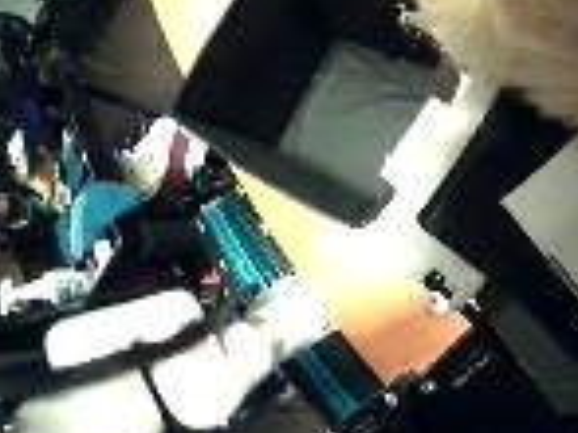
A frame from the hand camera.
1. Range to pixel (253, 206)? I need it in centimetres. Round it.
around 68 centimetres
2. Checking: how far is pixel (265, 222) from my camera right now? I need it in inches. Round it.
around 25 inches
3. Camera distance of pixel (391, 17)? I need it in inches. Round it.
around 14 inches
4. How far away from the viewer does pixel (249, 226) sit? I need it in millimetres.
around 694 millimetres
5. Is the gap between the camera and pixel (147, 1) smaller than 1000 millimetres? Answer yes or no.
no
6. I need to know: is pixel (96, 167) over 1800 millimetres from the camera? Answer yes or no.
no
